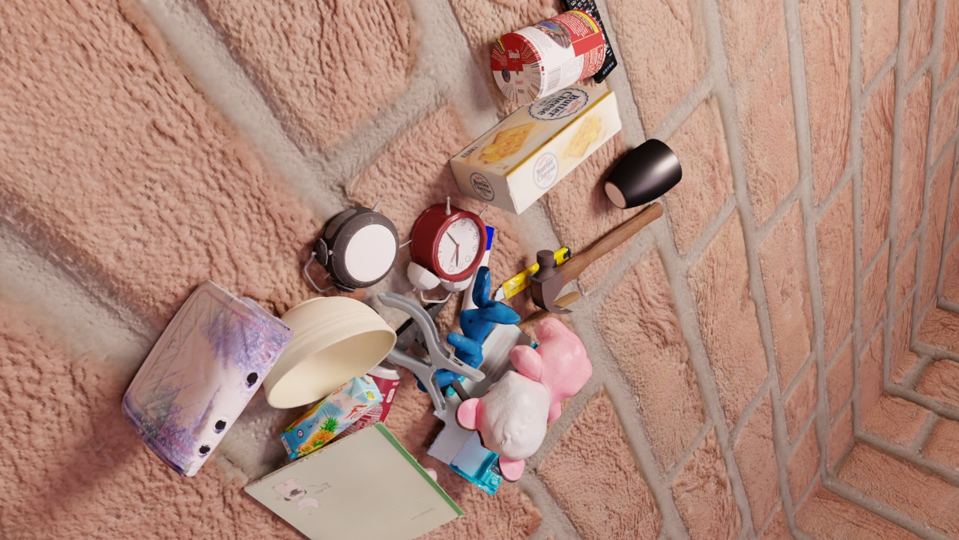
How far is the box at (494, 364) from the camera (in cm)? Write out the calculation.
Edge pixels: (513, 324), (466, 480)
Actual size across the view ≈ 24.2 cm
Apparent size = sqrt((513 - 466)^2 + (480 - 324)^2) = 163 px
Focal length ≈ 690 px
Depth = focal length * actual size / apparent size = 690 * 24.2 / 163 = 102.4 cm
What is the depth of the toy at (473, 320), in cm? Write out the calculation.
Edge pixels: (489, 272), (439, 384)
Actual size across the view ≈ 15.7 cm
Apparent size = sqrt((489 - 439)^2 + (384 - 272)^2) = 123 px
Depth = focal length * actual size / apparent size = 690 * 15.7 / 123 = 88.1 cm
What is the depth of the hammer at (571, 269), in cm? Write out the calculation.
Edge pixels: (653, 202), (547, 313)
Actual size across the view ≈ 24.2 cm
Apparent size = sqrt((653 - 547)^2 + (313 - 202)^2) = 153 px
Depth = focal length * actual size / apparent size = 690 * 24.2 / 153 = 109.1 cm
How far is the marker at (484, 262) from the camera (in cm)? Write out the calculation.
Edge pixels: (490, 226), (468, 309)
Actual size across the view ≈ 11.7 cm
Apparent size = sqrt((490 - 468)^2 + (309 - 226)^2) = 86 px
Depth = focal length * actual size / apparent size = 690 * 11.7 / 86 = 93.9 cm
